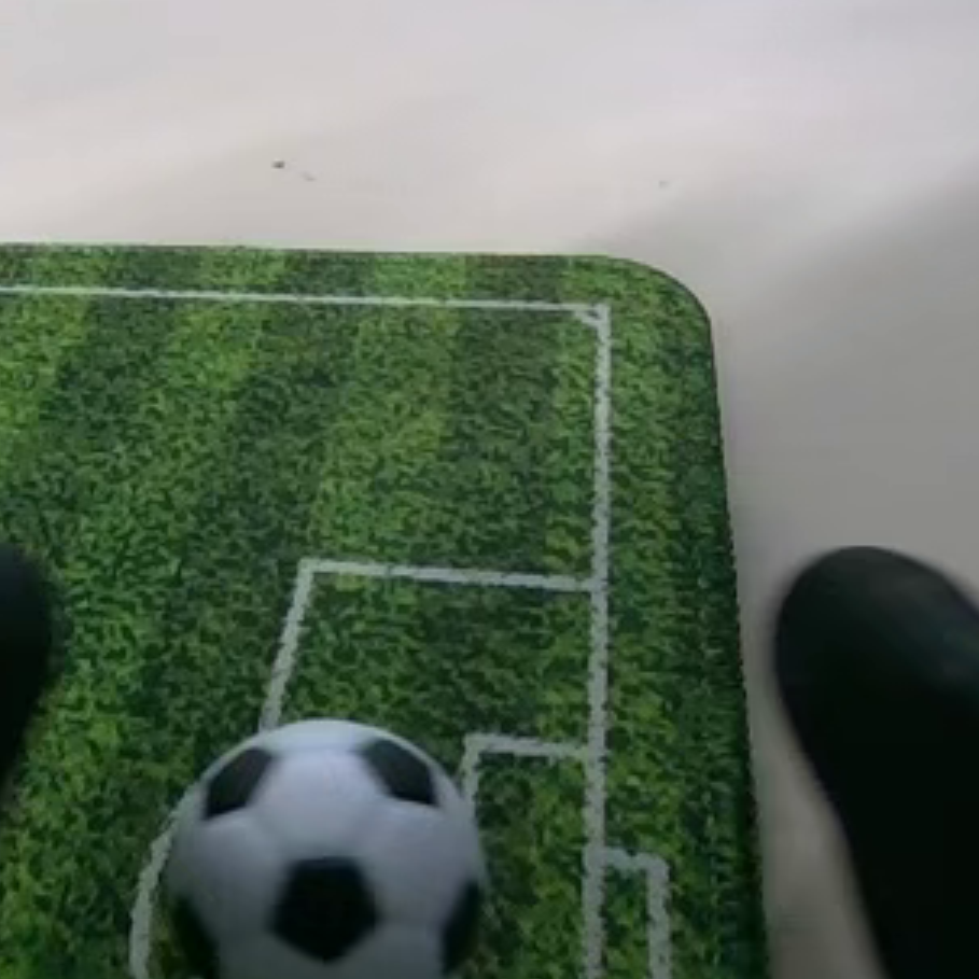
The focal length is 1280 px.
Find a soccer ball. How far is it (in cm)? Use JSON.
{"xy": [324, 877], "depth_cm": 9.3}
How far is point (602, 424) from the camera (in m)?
0.158
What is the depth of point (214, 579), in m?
0.145
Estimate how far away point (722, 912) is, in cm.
10.8
